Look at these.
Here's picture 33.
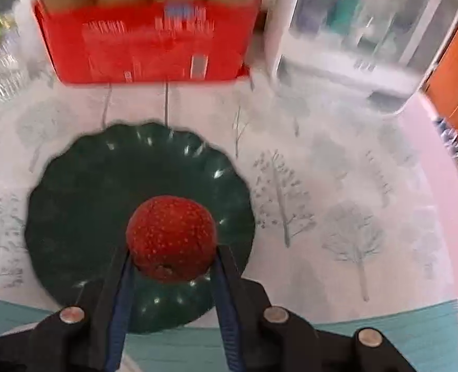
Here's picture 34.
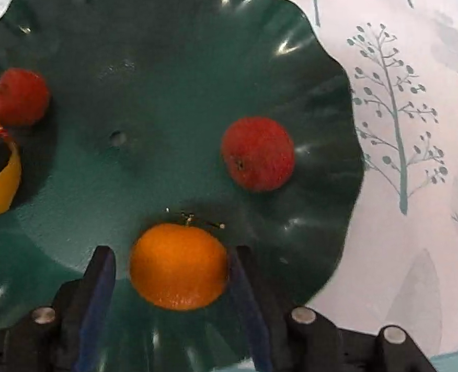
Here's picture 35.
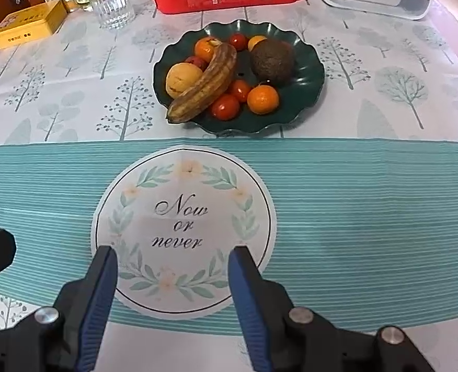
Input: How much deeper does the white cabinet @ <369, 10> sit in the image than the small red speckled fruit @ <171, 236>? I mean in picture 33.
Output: 24.4 centimetres.
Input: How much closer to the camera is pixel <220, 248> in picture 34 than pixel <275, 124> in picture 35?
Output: 27.5 centimetres.
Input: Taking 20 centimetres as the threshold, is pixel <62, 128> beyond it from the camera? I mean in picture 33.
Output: Yes.
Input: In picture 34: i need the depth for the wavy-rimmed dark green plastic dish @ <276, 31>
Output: 15.9 centimetres.
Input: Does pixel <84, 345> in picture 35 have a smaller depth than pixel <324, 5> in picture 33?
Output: Yes.
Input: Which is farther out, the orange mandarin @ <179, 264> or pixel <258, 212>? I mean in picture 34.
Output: Pixel <258, 212>.
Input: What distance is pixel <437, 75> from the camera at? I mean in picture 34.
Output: 18.9 centimetres.
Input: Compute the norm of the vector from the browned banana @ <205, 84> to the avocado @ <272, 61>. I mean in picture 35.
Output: 9.3 centimetres.
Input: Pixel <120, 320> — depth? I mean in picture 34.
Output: 13.5 centimetres.
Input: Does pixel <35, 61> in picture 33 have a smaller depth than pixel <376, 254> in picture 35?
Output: No.
